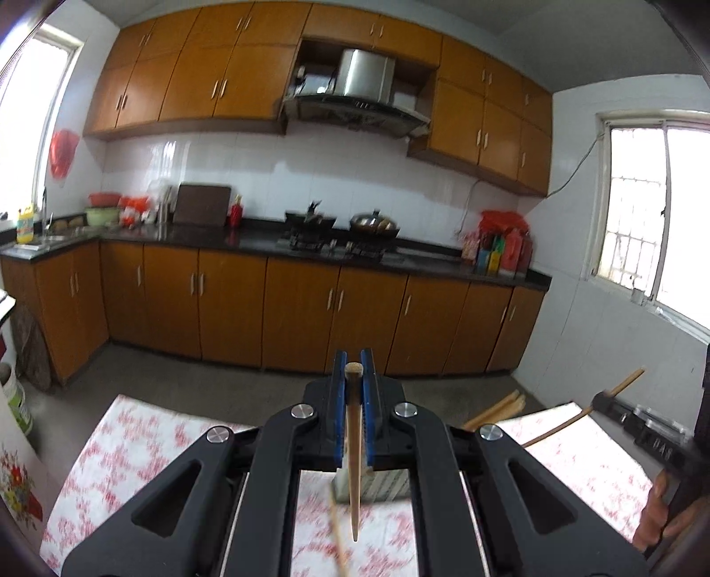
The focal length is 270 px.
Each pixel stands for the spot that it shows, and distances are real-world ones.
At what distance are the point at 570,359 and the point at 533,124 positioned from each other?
1.721m

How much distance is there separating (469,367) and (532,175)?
4.904 ft

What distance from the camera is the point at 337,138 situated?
167.8 centimetres

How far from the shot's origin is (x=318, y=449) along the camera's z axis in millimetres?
62

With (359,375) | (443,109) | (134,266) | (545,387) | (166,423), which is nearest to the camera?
(359,375)

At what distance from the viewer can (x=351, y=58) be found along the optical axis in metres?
1.241

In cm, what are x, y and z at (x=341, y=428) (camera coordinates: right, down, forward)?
(-0.4, 3.9, 7.0)

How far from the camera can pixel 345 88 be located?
131.2cm

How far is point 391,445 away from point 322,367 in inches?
61.39

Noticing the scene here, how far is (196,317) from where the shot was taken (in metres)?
1.325

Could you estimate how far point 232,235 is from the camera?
1.477 m

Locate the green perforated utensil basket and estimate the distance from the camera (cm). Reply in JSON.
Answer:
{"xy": [373, 482], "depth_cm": 29.5}

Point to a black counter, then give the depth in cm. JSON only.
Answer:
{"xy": [254, 243], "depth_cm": 139.2}

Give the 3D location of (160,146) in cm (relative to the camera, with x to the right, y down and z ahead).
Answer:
(-144.0, -105.5, 145.4)

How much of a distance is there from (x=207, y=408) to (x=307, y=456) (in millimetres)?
1395

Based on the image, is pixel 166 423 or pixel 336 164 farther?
pixel 336 164

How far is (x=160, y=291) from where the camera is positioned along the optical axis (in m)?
1.242

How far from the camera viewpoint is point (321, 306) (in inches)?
56.23

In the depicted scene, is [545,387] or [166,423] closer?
[166,423]

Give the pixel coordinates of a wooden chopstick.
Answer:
(354, 448)
